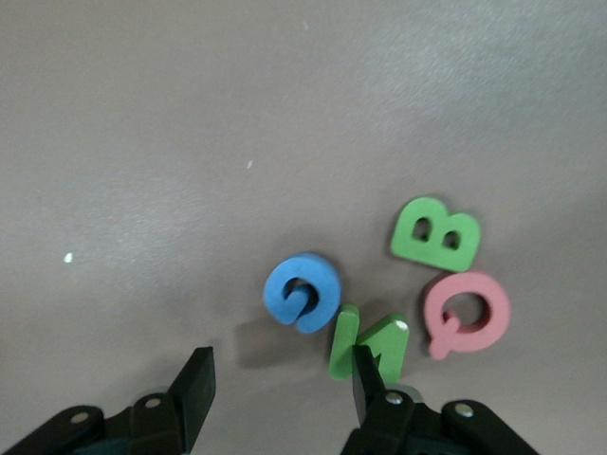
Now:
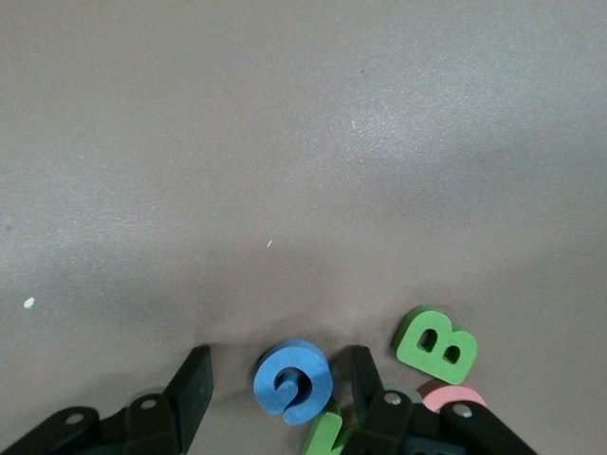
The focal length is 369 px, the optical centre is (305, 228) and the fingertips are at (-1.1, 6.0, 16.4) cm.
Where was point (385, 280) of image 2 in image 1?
[370, 177]
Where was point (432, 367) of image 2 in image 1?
[432, 257]
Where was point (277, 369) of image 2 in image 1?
[284, 280]
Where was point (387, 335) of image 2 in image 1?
[383, 233]
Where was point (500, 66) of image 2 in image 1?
out of view
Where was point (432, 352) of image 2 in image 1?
[430, 241]
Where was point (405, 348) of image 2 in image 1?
[400, 242]
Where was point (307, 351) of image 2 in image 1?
[310, 261]
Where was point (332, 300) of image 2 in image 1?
[325, 209]
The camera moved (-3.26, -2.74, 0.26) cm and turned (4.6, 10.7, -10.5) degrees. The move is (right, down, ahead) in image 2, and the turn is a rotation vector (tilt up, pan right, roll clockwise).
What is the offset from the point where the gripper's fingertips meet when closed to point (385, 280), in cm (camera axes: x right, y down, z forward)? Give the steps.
In image 1: (370, 177)
Lens distortion: small
Without the rotation = (370, 177) rotated by (-4.6, -10.7, 10.5) degrees = (306, 214)
Disparity in x = 306 − 385 = -79 px
Pixels from centre = 306 − 305 = 1 px
Depth = (focal length × move right − pixels from centre × move ahead) / disparity = (369 × (-3.26) − 1 × 0.26) / (-79) = (-1202.94 − 0.26) / (-79) = -1203.2 / (-79) = 15.2 cm
Right of the camera = (x − centre x) × depth / focal length = (385 − 305) × 15.2 / 369 = 3.3 cm
Down from the camera = (y − centre y) × depth / focal length = (280 − 228) × 15.2 / 369 = 2.1 cm
From the fingertips = (right, down, depth) − fingertips = (3.3, 2.1, 15.2) − (-1.1, 6.0, 16.4) = (4.4, -3.9, -1.2) cm
Would the fingertips close on that exact spot? no
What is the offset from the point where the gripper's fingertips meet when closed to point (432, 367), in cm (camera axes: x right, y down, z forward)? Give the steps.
In image 1: (432, 257)
Lens distortion: small
Without the rotation = (432, 257) rotated by (-4.6, -10.7, 10.5) degrees = (350, 301)
Disparity in x = 350 − 432 = -82 px
Pixels from centre = 350 − 305 = 45 px
Depth = (focal length × move right − pixels from centre × move ahead) / disparity = (369 × (-3.26) − 45 × 0.26) / (-82) = (-1202.94 − 11.7) / (-82) = -1214.64 / (-82) = 14.8 cm
Right of the camera = (x − centre x) × depth / focal length = (432 − 305) × 14.8 / 369 = 5.1 cm
Down from the camera = (y − centre y) × depth / focal length = (367 − 228) × 14.8 / 369 = 5.6 cm
From the fingertips = (right, down, depth) − fingertips = (5.1, 5.6, 14.8) − (-1.1, 6.0, 16.4) = (6.2, -0.4, -1.6) cm
Would the fingertips close on that exact spot? no
